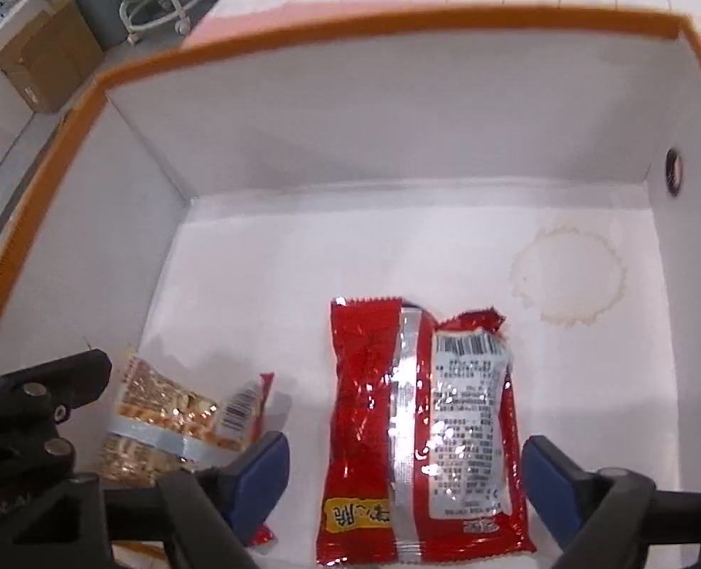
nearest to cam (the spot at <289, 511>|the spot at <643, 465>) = spot at <643, 465>
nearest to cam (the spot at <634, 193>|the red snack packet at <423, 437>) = red snack packet at <423, 437>
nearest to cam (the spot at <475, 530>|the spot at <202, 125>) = spot at <475, 530>
